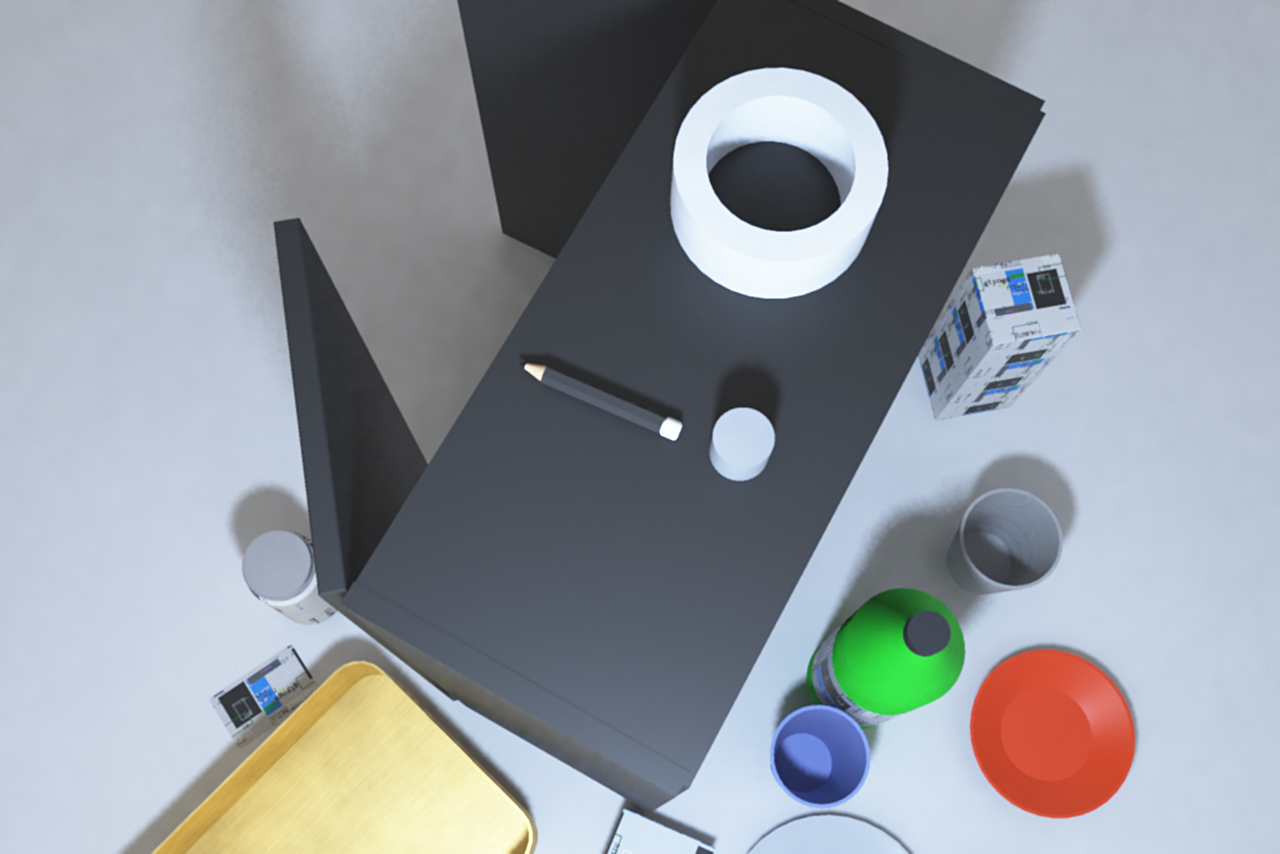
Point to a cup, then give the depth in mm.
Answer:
(820, 756), 1224 mm

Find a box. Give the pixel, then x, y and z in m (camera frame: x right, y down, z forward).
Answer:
(998, 335), at (0.289, -0.074, 1.113)

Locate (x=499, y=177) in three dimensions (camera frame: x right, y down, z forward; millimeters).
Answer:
(-126, -224, 1237)

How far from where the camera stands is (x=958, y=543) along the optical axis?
1189 millimetres

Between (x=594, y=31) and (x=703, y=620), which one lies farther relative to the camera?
(x=594, y=31)

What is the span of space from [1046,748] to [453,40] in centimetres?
90.4

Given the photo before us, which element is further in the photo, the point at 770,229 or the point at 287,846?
the point at 287,846

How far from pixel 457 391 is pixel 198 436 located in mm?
247

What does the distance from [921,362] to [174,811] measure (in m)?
0.796

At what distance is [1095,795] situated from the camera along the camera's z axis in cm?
120.5

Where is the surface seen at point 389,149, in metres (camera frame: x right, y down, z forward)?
(-0.252, -0.280, 1.390)

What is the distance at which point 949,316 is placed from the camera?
3.981 ft

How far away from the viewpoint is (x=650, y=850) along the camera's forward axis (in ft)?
3.802

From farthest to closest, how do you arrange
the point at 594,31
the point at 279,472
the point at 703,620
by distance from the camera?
the point at 279,472
the point at 594,31
the point at 703,620

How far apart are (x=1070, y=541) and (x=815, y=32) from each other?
2.232 feet

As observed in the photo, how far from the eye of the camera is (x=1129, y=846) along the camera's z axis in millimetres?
1210

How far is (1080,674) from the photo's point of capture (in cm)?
123.6

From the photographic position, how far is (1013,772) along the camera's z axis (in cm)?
121.9

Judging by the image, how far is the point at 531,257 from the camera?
4.459ft
